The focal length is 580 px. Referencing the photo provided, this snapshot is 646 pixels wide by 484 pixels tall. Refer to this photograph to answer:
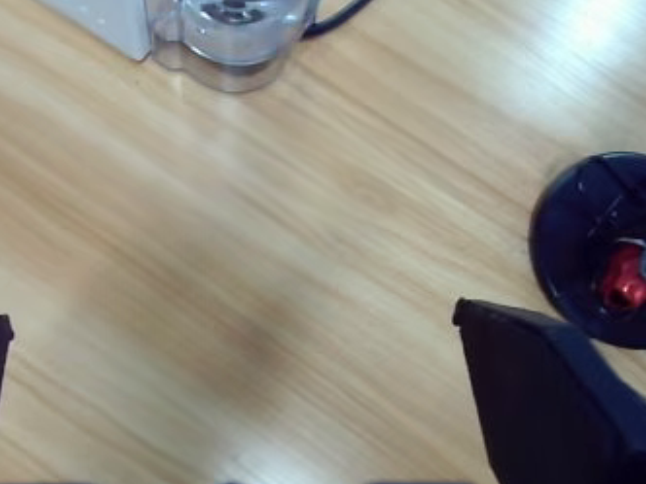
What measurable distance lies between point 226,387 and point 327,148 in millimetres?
145

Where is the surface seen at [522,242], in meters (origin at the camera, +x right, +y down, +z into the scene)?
(0.109, 0.002, 0.346)

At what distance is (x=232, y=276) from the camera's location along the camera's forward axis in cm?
30.6

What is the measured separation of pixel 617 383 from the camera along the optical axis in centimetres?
9.0

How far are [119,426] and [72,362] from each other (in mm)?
41

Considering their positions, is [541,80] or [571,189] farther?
[541,80]

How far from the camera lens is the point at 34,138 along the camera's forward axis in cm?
30.7

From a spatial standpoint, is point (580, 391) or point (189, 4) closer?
point (580, 391)

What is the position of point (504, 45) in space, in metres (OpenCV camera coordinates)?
(0.102, -0.110, 0.381)

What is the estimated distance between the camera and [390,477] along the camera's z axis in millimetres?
290

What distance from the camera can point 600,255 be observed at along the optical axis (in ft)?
1.083

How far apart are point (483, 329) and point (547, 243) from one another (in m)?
0.238

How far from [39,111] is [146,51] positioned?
0.219 feet

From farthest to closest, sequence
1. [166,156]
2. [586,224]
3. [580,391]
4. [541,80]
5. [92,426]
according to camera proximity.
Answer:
[541,80], [586,224], [166,156], [92,426], [580,391]

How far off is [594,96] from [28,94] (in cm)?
32.2

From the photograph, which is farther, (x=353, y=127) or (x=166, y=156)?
(x=353, y=127)

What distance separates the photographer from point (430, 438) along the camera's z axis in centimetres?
30.1

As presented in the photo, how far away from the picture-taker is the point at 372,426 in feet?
0.973

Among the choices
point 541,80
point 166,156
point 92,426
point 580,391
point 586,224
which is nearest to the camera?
point 580,391

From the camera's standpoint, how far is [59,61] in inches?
12.76

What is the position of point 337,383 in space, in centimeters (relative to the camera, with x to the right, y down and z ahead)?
(0.8, 7.4, 30.0)

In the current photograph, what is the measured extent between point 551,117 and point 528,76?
0.027 m

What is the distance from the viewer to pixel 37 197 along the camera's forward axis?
0.298 metres
